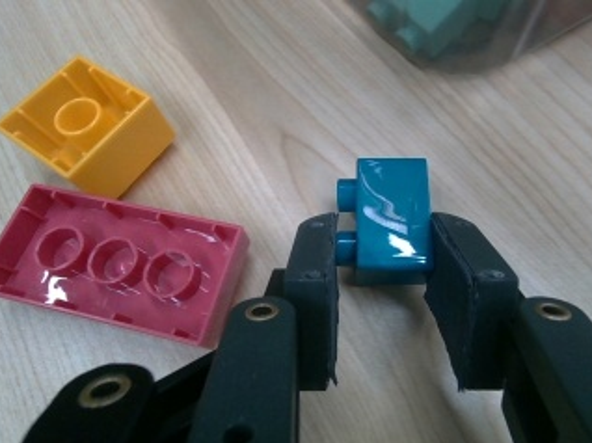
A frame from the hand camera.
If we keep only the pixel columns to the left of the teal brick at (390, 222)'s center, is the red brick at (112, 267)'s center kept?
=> yes
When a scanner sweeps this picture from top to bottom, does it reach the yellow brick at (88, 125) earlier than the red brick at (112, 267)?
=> yes
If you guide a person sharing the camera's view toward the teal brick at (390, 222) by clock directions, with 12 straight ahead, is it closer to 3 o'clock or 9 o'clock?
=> 3 o'clock
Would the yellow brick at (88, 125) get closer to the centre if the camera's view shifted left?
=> yes
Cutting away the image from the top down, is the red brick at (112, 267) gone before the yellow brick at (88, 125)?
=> no
